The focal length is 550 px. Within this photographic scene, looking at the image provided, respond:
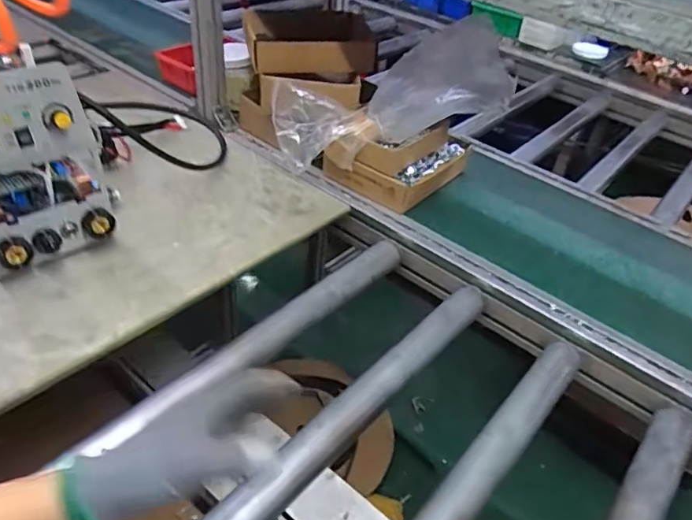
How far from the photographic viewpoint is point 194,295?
0.712 meters

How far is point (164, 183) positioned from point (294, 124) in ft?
0.761

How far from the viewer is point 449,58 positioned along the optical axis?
0.874m

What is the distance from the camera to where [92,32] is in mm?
1450

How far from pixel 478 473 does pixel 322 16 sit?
2.960 ft

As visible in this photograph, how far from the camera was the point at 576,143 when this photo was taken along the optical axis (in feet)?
5.360

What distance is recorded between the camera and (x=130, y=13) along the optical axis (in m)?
1.381

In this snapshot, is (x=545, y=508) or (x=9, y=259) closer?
(x=9, y=259)

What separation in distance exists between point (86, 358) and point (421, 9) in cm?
161.6

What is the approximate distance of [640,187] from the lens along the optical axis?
143.0 cm

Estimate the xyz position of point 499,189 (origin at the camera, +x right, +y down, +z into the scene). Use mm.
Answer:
(273, -125, 964)

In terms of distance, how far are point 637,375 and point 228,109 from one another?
2.773 ft

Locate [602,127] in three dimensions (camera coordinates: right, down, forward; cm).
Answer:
(75.6, -39.1, 158.8)

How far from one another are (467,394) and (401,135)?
0.836 m

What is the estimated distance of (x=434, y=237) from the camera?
2.872 feet

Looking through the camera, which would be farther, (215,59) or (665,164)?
(665,164)

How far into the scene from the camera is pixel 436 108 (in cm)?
85.4

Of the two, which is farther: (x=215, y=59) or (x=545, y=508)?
(x=545, y=508)

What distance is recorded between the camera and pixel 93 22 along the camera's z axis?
4.746 ft

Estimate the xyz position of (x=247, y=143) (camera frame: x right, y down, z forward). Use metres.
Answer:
(-0.184, -0.219, 1.030)

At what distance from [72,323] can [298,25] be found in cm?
72.2

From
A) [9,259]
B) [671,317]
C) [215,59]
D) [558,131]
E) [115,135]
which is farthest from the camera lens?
[558,131]

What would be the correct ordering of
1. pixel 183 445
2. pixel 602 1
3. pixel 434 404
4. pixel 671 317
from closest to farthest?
1. pixel 183 445
2. pixel 602 1
3. pixel 671 317
4. pixel 434 404
